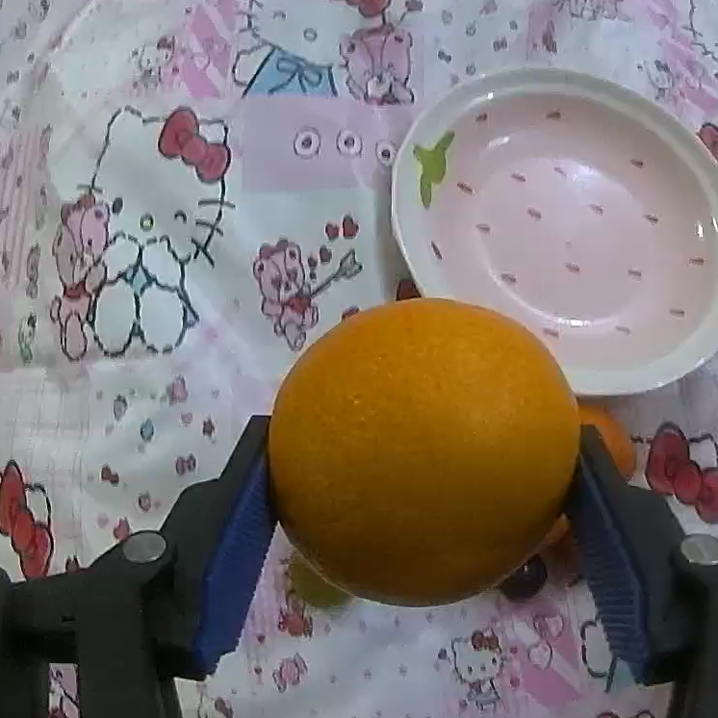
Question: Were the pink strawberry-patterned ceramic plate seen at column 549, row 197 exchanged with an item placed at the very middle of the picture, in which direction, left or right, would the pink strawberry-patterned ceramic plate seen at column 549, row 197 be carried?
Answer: Left

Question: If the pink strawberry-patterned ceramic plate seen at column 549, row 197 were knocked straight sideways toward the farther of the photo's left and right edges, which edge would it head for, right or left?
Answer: Left

